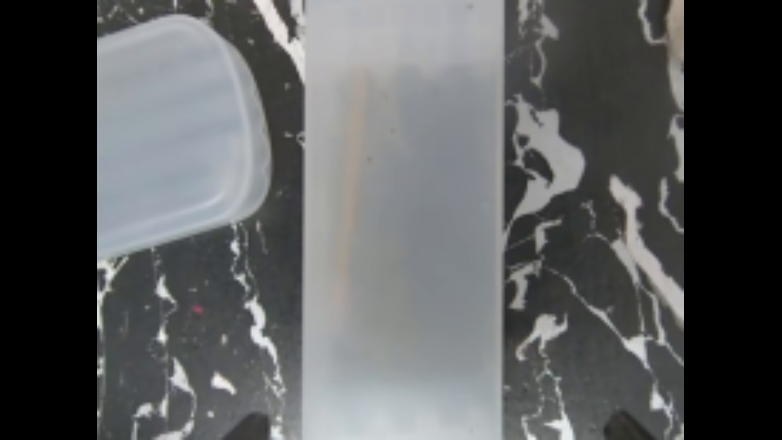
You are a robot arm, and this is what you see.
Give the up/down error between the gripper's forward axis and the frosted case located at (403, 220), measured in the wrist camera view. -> 2.8 centimeters up
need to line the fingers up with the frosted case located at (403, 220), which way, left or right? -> left
